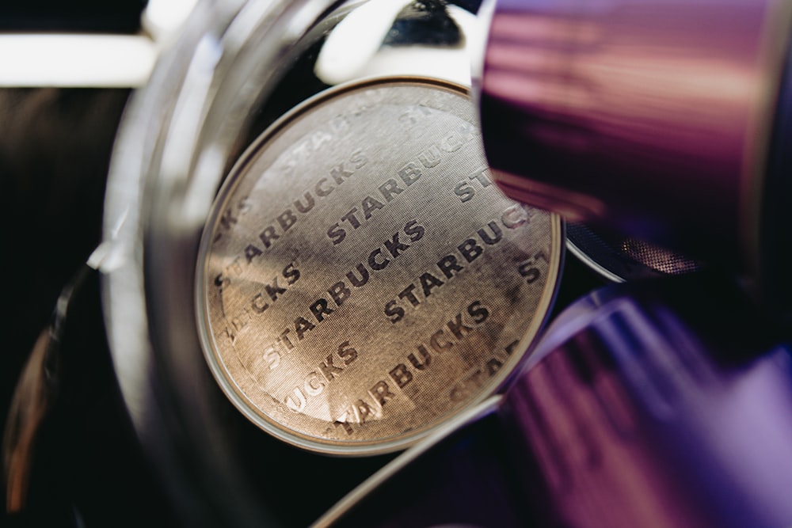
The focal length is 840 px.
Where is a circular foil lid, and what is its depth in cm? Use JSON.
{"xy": [370, 271], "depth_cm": 7.8}
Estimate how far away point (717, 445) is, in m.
0.058
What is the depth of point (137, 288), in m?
0.081
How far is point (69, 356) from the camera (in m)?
0.092
